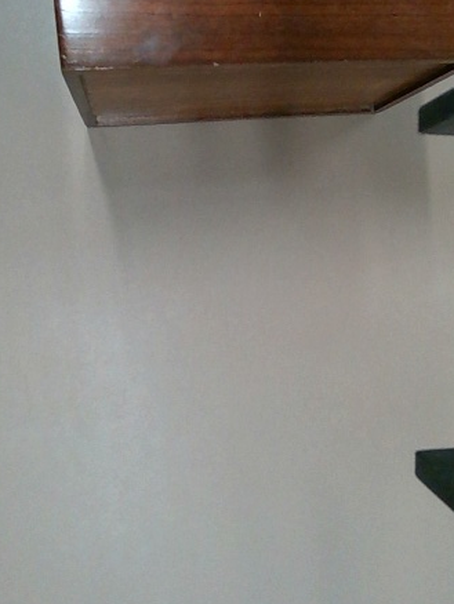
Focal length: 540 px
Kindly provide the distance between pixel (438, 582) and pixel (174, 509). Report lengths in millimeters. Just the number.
369

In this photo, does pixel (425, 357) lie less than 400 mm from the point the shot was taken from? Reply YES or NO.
NO

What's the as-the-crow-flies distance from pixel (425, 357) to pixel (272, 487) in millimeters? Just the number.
252

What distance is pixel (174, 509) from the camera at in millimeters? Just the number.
653

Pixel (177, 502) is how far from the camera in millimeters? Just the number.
652

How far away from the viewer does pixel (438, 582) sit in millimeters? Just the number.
722

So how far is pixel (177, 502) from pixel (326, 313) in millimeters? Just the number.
285

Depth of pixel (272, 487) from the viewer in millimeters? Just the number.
669

